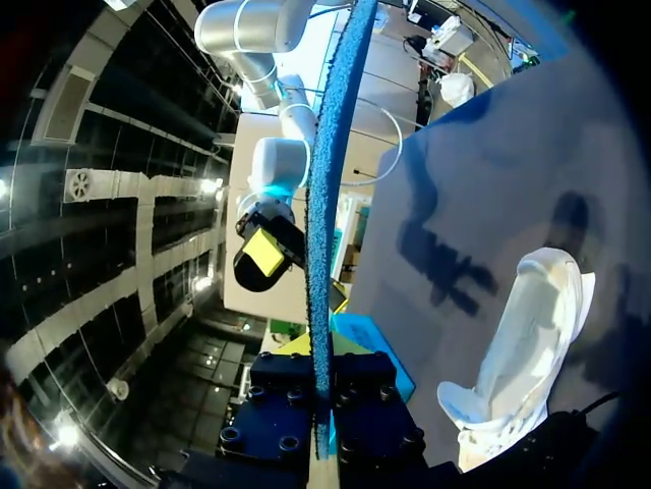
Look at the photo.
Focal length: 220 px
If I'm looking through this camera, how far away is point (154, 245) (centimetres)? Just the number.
542.2
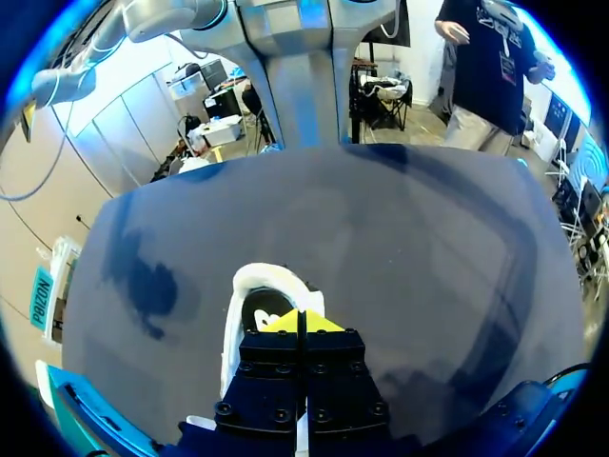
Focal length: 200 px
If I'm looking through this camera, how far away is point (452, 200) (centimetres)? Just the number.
29.9
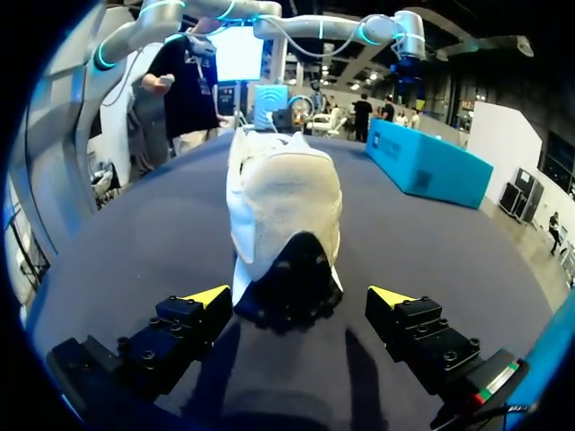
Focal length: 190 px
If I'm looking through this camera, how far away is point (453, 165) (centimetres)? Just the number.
31.7
